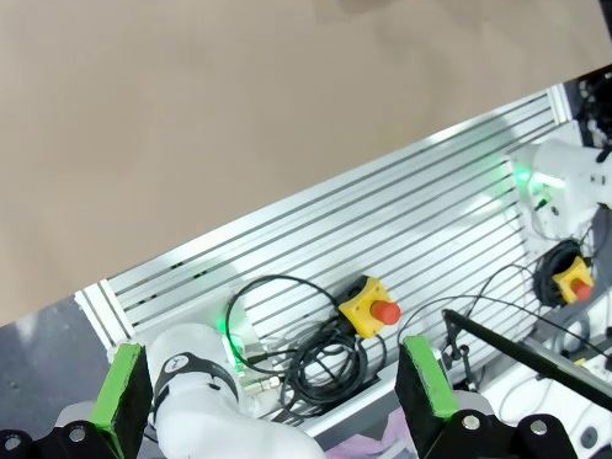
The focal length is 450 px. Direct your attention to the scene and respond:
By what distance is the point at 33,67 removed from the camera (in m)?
0.457

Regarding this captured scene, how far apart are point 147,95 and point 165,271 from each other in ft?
0.976

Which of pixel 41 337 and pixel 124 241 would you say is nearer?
pixel 124 241

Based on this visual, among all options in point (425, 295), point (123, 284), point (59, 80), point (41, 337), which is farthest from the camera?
point (41, 337)

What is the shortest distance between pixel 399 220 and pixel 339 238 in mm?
118

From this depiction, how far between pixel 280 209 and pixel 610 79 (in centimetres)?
172.5

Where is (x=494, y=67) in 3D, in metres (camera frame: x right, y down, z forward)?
(0.304, -0.257, 0.640)

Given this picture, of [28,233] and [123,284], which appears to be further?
[123,284]

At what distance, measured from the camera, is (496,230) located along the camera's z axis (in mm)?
860

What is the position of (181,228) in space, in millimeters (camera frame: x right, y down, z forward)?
(-156, -2, 546)

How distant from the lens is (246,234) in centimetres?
71.5

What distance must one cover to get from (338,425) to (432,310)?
0.286 m

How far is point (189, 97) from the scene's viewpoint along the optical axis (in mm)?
522

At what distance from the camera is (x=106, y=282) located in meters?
0.663

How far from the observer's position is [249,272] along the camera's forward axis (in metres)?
0.728

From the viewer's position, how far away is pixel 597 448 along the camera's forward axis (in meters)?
1.072

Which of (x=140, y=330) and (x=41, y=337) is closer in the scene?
(x=140, y=330)

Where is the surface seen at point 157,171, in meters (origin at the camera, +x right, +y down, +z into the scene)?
(-0.182, -0.072, 0.526)

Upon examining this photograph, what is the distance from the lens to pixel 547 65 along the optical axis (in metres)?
0.673

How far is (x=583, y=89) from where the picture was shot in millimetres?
1732

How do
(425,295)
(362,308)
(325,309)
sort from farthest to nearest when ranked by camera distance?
(425,295), (325,309), (362,308)

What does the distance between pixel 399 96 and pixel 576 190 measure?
43.1 centimetres

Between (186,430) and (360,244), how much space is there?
0.440m
